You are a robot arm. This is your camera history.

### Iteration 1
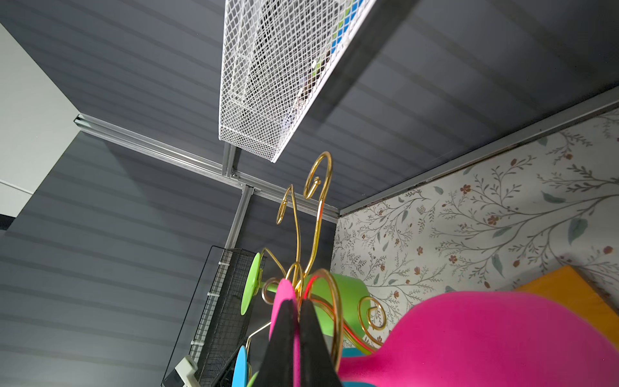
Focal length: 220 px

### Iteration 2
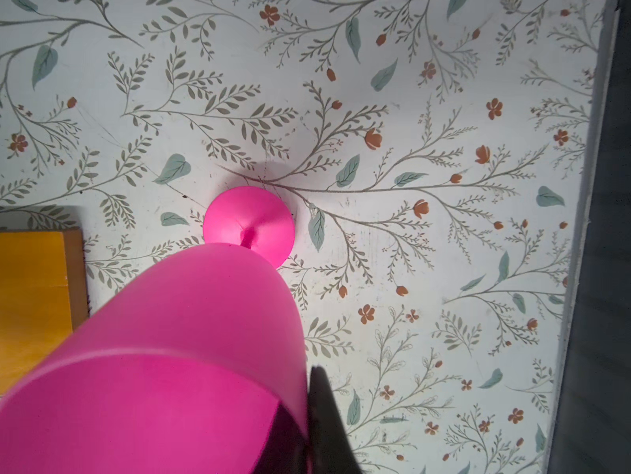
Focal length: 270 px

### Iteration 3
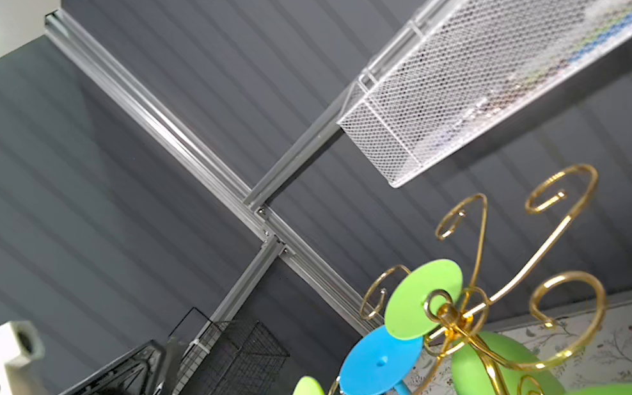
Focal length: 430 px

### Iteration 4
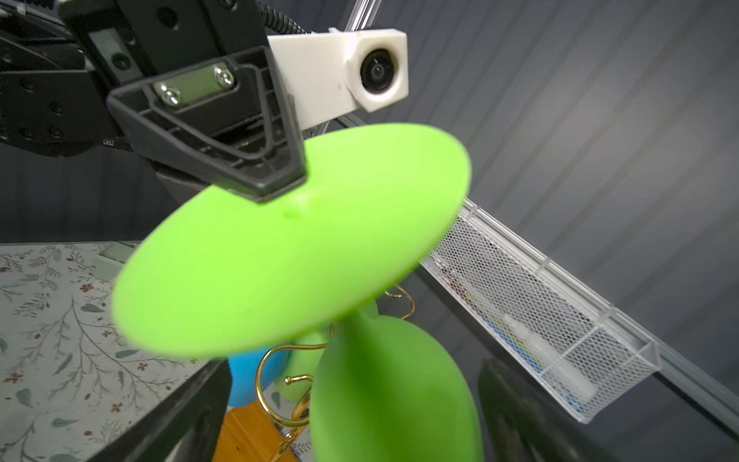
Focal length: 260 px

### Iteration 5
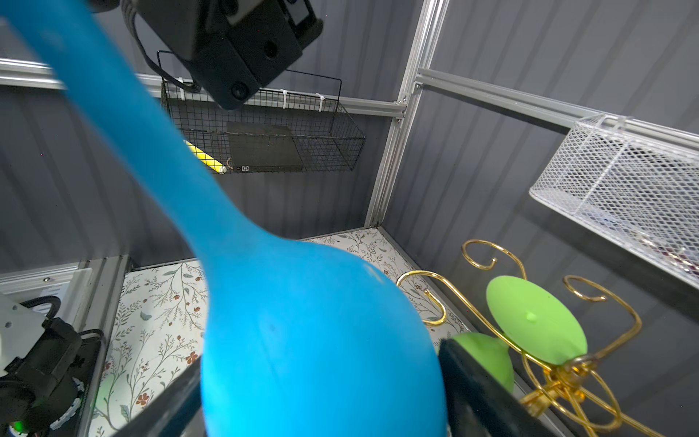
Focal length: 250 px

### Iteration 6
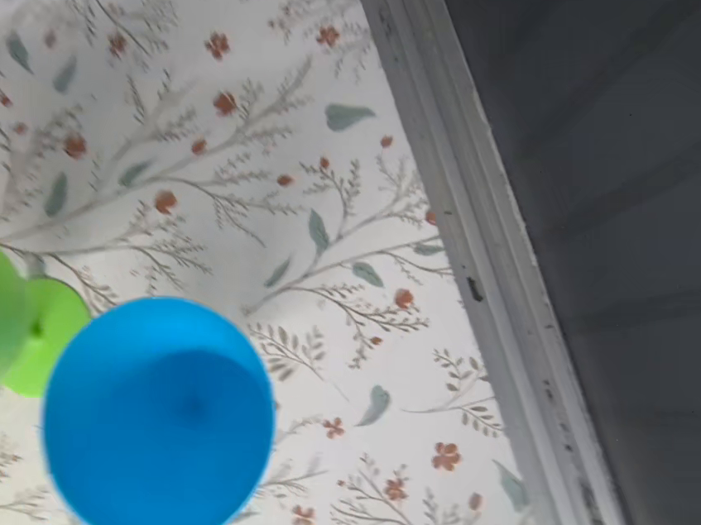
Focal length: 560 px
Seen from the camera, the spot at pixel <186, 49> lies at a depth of 15.2 inches.
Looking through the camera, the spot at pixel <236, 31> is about 15.5 inches away.
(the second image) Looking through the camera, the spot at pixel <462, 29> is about 9.2 inches away.
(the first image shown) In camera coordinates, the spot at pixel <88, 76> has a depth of 20.4 inches.
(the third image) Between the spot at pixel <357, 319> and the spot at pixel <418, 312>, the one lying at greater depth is the spot at pixel <357, 319>.
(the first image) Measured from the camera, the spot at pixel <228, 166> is 29.0 inches away.
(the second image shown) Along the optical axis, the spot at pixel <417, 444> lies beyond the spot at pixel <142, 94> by 2.8 inches.
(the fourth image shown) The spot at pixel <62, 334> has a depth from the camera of 16.6 inches.
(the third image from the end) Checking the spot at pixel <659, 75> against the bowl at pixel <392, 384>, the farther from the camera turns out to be the spot at pixel <659, 75>.
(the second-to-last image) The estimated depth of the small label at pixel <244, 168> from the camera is 18.1 inches.
